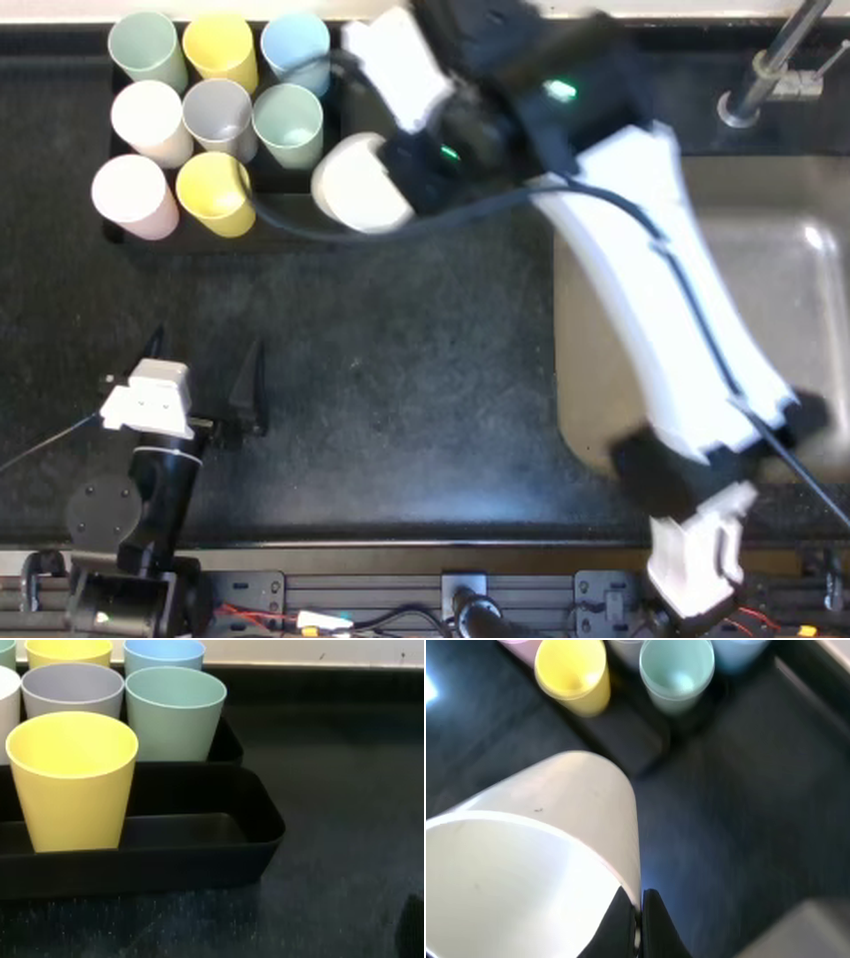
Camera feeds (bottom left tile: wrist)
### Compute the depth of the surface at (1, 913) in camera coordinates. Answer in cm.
It's about 26.0 cm away.

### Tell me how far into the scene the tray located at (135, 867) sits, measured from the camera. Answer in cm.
Estimated at 26.7 cm.

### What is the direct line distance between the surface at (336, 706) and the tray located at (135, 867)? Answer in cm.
About 36.9 cm.

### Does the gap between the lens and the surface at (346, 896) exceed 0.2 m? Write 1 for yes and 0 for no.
1

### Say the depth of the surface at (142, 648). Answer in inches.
Its depth is about 15.8 in.

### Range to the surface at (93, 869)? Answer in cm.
Approximately 26.1 cm.

